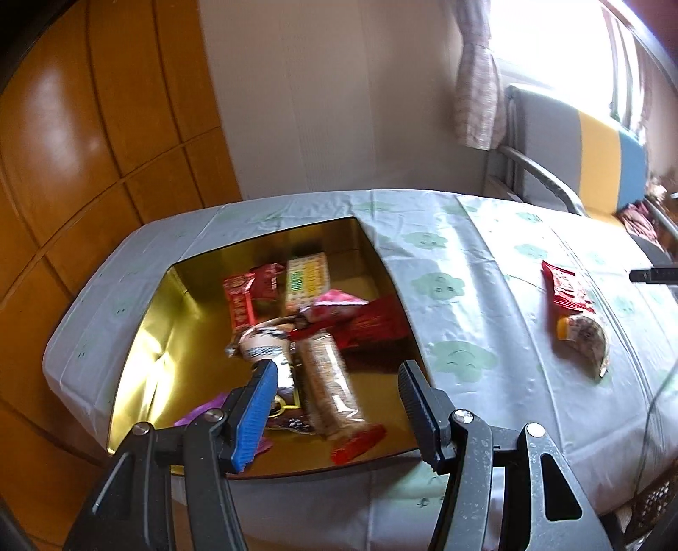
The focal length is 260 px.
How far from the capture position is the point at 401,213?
411 millimetres

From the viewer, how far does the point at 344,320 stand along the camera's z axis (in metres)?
0.23

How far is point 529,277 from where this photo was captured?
0.902 feet

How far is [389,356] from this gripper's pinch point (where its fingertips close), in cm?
10.9

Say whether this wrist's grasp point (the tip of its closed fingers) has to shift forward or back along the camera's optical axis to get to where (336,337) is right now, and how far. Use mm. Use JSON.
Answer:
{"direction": "forward", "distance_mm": 92}

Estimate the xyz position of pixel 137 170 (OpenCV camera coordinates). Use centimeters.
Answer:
(-70.4, -44.5, 64.2)

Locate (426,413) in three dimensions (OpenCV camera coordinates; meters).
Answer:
(0.030, 0.039, 0.077)

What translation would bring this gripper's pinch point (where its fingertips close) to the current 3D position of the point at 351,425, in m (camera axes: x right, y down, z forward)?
(0.010, 0.054, 0.033)

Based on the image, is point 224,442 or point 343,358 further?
point 343,358

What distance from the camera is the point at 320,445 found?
0.591 feet

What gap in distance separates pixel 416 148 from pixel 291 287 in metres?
1.21

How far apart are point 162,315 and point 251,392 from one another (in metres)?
0.27

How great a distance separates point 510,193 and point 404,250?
1006mm

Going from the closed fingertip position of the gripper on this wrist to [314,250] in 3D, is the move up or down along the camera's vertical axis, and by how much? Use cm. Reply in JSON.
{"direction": "up", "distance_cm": 9.5}

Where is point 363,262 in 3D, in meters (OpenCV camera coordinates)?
(0.034, -0.043, 0.327)

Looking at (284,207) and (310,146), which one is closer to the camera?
(284,207)

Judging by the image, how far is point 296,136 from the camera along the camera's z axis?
1163 millimetres

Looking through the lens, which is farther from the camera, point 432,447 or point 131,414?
point 131,414

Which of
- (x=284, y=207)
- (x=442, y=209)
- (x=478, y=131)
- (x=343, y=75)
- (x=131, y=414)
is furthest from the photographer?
(x=343, y=75)

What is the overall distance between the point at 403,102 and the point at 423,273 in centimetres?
114.1

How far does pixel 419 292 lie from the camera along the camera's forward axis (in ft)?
0.92

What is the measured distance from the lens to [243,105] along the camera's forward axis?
3.399 feet

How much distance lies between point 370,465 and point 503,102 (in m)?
1.35

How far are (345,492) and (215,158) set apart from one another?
56.19 inches

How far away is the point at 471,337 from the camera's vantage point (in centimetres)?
23.0

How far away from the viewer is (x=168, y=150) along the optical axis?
0.77 m

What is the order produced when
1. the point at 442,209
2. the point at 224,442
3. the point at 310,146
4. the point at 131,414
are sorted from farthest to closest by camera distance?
1. the point at 310,146
2. the point at 442,209
3. the point at 131,414
4. the point at 224,442
